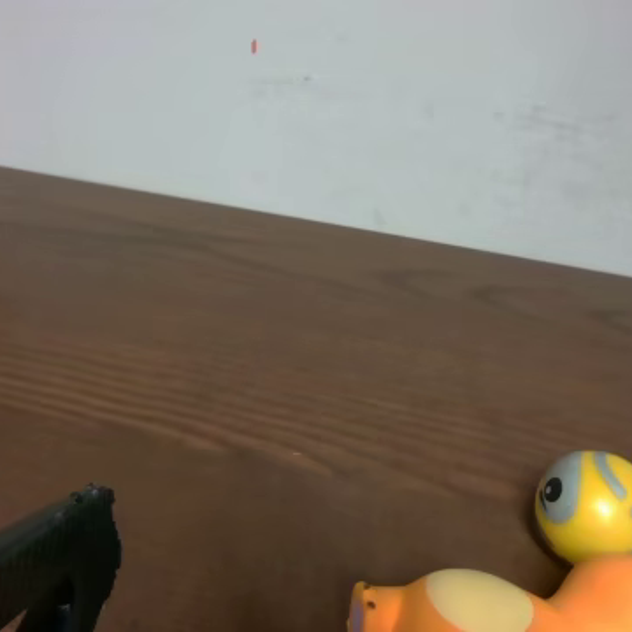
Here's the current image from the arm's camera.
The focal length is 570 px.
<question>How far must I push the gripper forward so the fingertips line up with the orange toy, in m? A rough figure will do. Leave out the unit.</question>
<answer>0.07</answer>
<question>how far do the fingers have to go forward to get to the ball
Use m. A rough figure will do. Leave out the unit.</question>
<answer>0.13</answer>
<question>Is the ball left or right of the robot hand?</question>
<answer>right</answer>
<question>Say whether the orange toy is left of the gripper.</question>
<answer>No.</answer>
